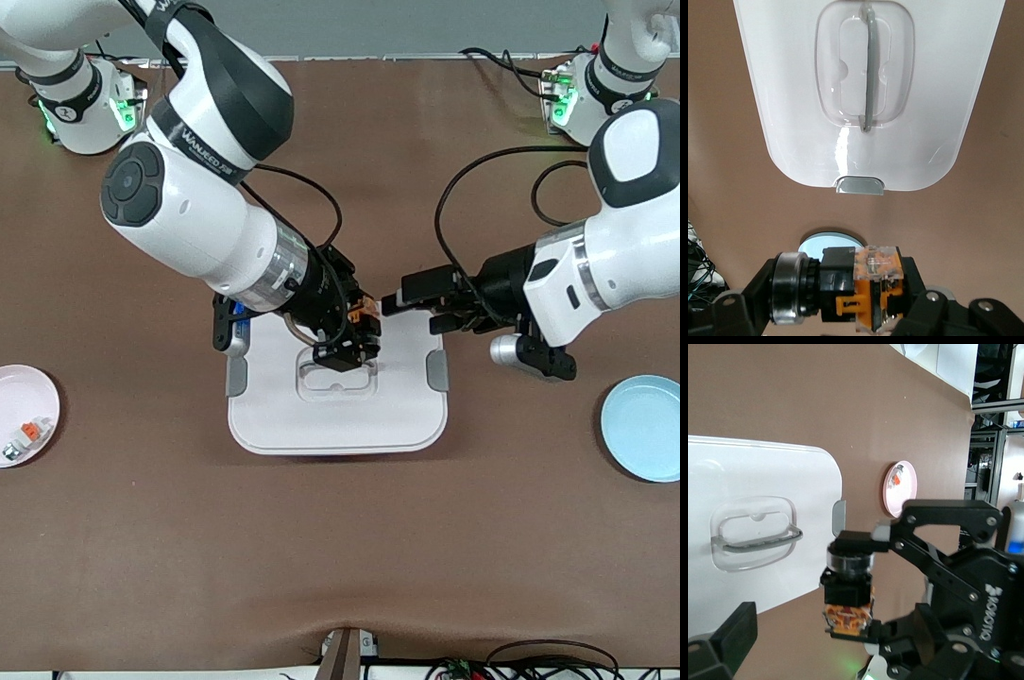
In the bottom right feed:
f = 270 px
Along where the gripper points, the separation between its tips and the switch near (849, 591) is 0.04 m.
